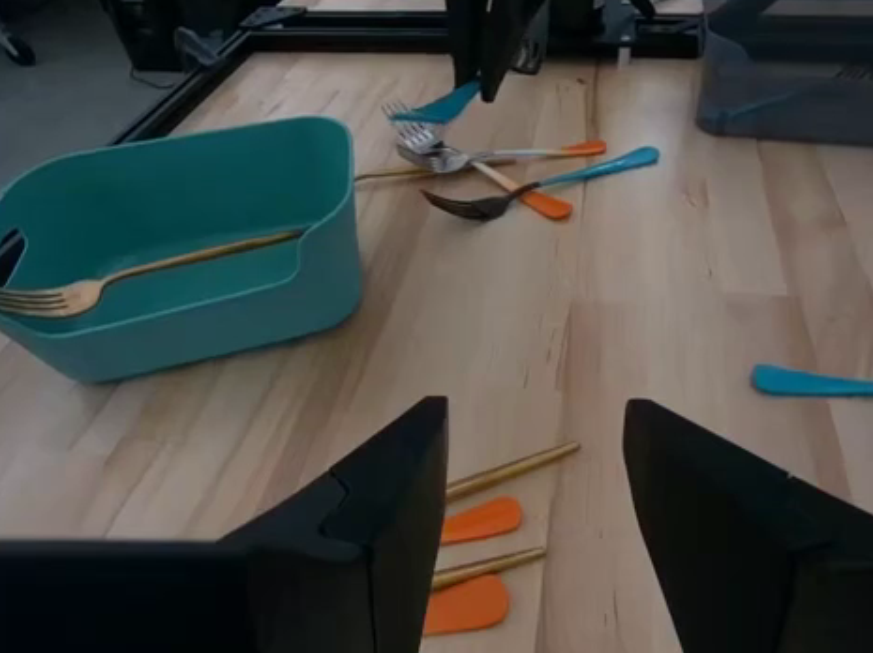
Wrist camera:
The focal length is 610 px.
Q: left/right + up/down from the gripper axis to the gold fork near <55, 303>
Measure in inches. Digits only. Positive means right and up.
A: (-9.6, -1.7)
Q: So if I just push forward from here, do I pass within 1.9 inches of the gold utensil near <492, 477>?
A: No.
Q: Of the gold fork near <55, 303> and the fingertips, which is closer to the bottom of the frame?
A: The fingertips.
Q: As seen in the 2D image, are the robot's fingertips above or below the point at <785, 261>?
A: Below.
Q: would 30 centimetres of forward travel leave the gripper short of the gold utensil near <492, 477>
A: No.
